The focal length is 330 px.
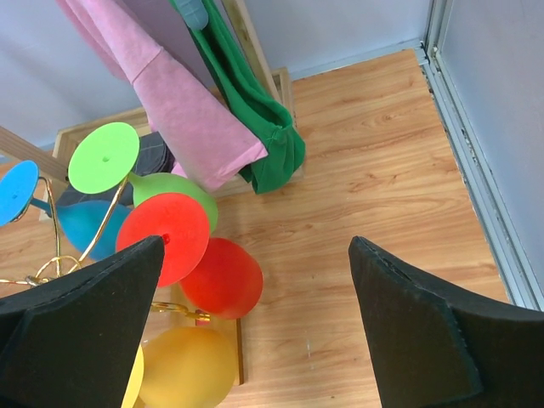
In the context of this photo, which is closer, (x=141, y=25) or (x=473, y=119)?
(x=141, y=25)

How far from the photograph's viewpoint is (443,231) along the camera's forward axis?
0.517 metres

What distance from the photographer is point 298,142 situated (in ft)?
1.826

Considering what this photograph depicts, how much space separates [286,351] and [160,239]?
0.430 metres

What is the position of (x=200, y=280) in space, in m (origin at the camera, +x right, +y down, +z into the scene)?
(-0.066, 0.076, 0.315)

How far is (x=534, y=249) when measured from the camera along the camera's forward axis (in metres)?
0.493

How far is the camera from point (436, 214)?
52.9 centimetres

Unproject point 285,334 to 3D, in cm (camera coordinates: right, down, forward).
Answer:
(2.5, 21.1, 52.4)

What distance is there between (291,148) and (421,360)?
433mm

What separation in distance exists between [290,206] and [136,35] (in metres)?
0.395

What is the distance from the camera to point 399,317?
0.095 metres

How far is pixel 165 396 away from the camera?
0.939 ft

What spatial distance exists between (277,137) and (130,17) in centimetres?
19.1

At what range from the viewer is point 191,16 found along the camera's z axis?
0.868 ft

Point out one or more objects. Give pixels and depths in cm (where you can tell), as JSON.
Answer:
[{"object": "grey cloth", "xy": [157, 156], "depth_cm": 67.8}, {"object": "red glass", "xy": [222, 275]}]

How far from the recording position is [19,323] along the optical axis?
6.5 centimetres

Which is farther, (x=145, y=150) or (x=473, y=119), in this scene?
(x=145, y=150)

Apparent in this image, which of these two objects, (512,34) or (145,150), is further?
(145,150)
